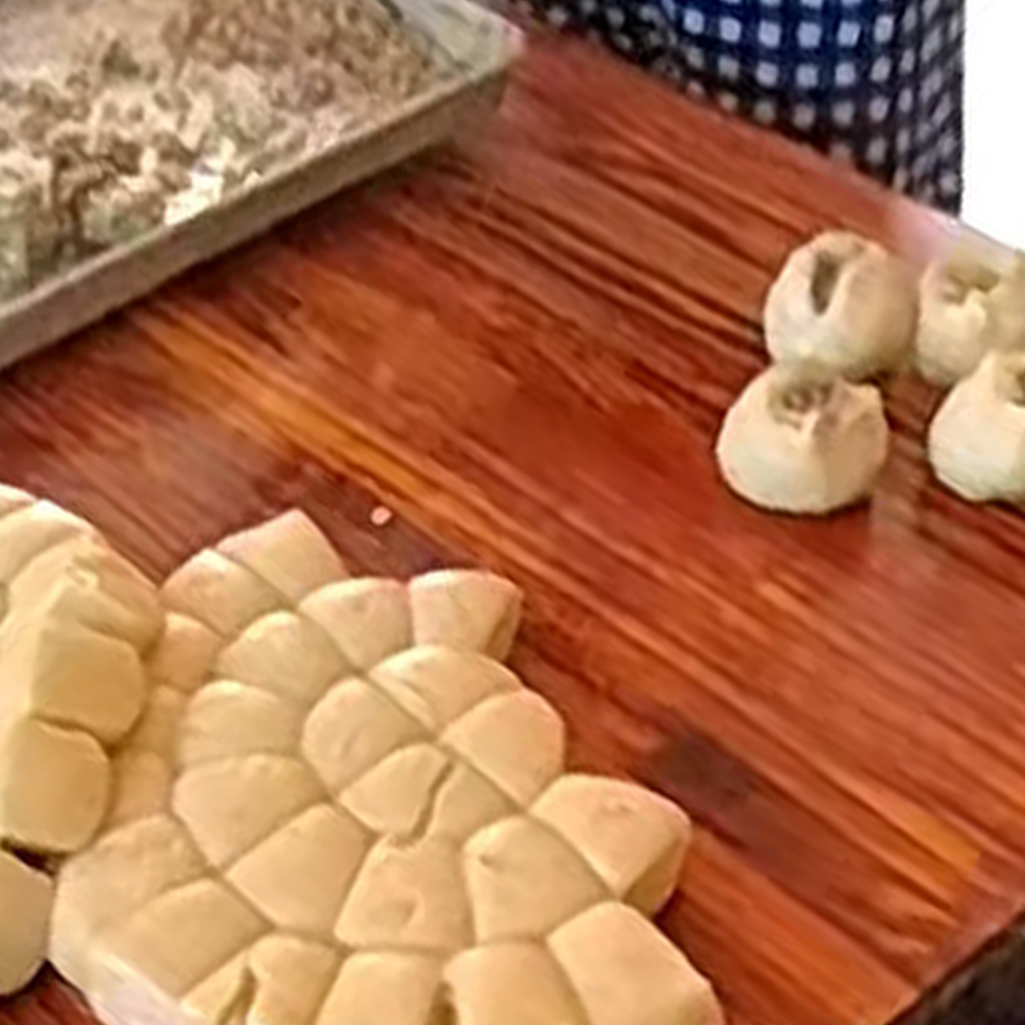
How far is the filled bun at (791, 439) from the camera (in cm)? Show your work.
Edge pixels: (715, 439), (890, 439)
Physical span ≈ 8.5 cm
Span in pixels = 890 - 715 = 175 px
Focal length ≈ 2110 px
Distance = focal length * physical span / span in pixels = 2110 * 8.5 / 175 = 102.5 cm
